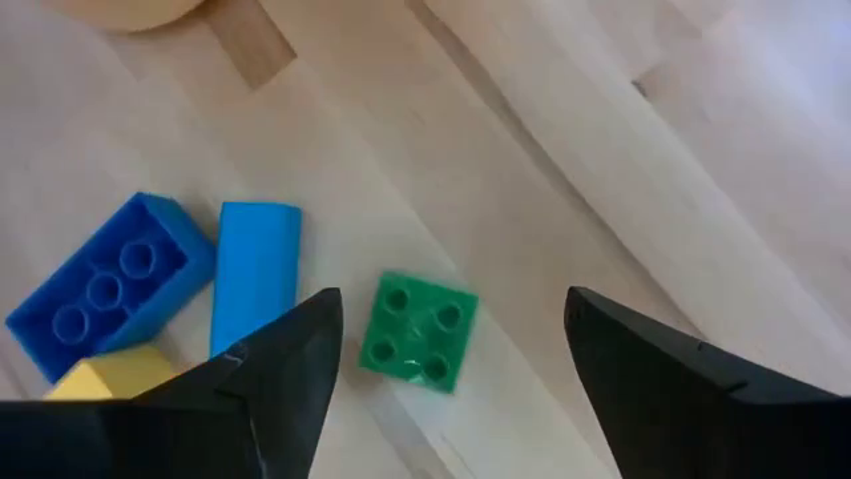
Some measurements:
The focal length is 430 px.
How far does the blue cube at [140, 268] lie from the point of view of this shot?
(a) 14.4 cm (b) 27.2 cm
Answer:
a
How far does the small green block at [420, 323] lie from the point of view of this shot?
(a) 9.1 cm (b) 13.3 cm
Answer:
b
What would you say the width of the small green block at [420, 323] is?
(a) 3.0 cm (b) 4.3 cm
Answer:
a
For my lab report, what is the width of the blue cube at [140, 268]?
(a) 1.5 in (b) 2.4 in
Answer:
a
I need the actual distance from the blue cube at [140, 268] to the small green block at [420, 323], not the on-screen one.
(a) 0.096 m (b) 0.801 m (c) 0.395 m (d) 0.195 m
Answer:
a
